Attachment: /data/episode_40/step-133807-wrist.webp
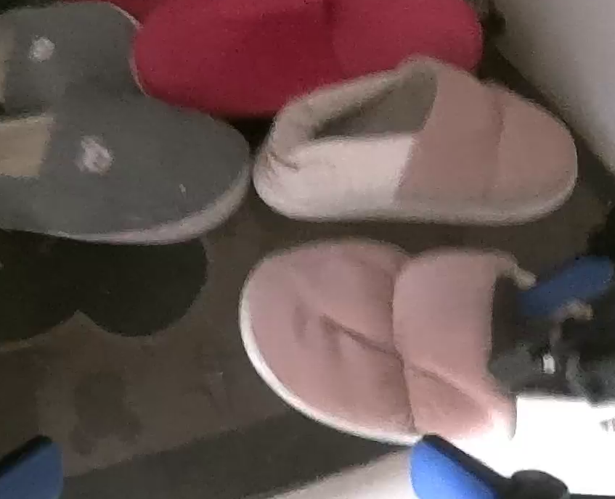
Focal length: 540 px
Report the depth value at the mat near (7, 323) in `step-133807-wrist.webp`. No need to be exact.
~35 cm
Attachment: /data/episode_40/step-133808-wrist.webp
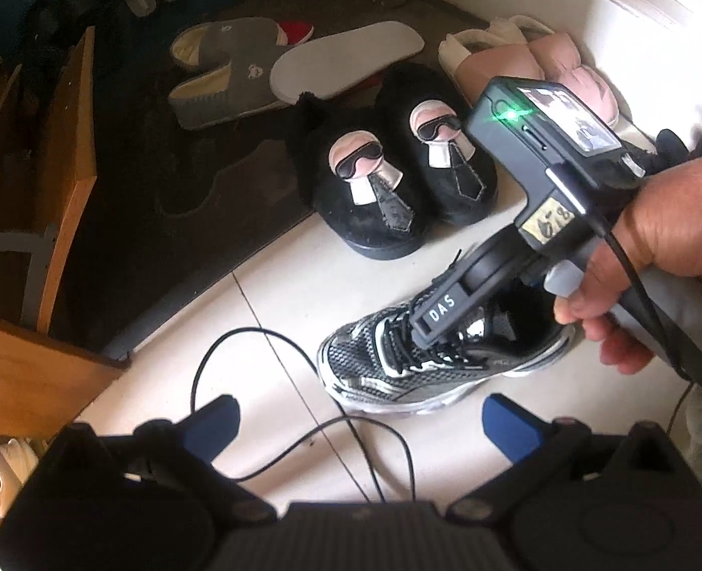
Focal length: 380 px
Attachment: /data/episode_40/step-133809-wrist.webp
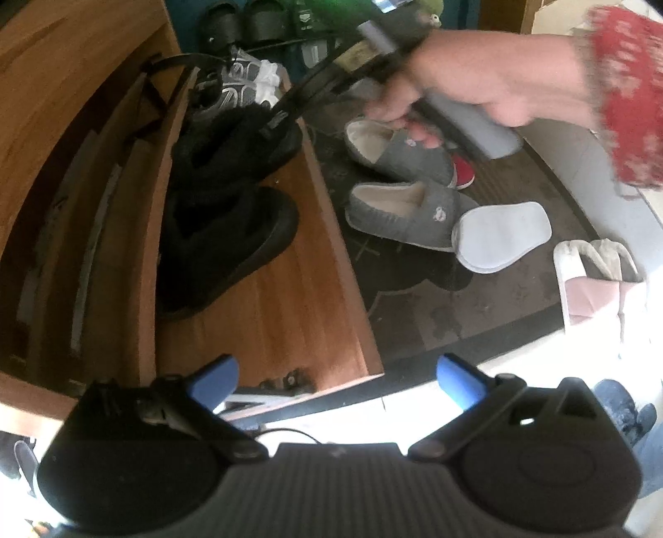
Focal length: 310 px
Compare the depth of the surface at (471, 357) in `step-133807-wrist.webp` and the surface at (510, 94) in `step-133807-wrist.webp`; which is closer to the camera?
the surface at (471, 357) in `step-133807-wrist.webp`
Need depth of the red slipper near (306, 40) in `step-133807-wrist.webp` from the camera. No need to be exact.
~37 cm
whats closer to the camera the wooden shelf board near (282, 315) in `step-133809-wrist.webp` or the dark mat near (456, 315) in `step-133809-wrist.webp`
the wooden shelf board
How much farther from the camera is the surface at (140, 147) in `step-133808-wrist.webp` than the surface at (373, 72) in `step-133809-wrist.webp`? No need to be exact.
40 cm
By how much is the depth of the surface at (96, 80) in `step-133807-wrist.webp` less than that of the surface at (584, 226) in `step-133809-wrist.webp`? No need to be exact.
15 cm
